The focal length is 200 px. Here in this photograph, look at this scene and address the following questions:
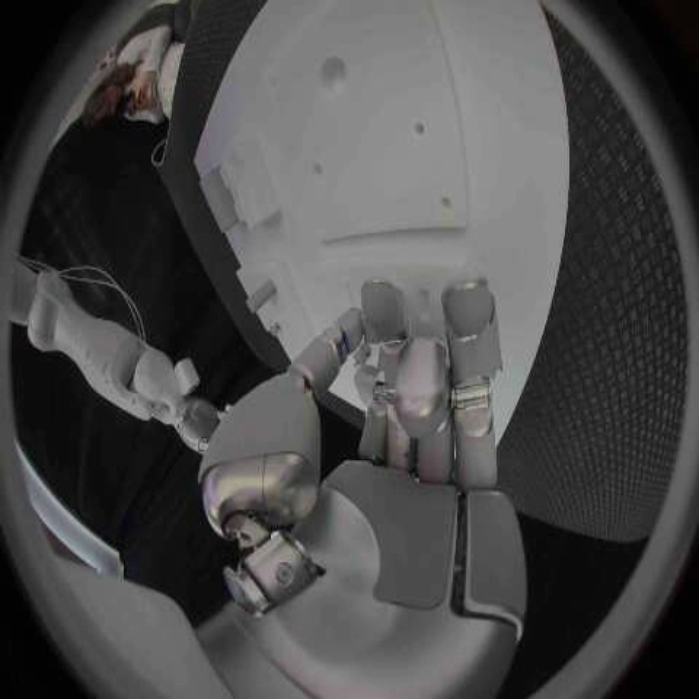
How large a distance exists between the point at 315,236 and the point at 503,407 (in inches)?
7.09

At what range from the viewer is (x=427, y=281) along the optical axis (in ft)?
0.35

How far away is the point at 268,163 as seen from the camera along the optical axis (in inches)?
4.81

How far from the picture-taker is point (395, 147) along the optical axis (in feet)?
0.24

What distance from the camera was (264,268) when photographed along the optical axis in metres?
0.20

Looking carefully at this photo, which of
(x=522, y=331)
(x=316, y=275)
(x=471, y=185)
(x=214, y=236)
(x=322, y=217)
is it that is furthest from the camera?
(x=214, y=236)

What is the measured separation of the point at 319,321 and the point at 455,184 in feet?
0.56

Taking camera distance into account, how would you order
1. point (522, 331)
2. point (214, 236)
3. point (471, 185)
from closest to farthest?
point (471, 185) < point (522, 331) < point (214, 236)

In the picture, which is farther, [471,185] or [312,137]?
[312,137]

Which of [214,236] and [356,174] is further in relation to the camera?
[214,236]

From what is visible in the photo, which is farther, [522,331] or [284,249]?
[284,249]

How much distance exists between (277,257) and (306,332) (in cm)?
8.2

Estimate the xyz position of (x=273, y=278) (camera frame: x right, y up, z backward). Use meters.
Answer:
(-0.090, 0.062, -0.204)

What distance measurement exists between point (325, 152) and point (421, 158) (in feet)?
0.19

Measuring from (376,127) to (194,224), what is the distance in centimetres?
44.9

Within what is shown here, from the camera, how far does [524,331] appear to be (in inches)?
3.45

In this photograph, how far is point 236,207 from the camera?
16.0 cm

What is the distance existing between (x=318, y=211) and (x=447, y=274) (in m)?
0.09

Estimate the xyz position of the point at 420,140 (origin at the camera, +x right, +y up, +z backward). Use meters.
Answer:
(0.029, 0.072, -0.065)

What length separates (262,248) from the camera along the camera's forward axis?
19.9 centimetres

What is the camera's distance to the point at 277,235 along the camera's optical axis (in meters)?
0.17

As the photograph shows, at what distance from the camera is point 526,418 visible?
12.4cm

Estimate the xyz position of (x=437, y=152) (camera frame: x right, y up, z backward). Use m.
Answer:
(0.036, 0.067, -0.064)
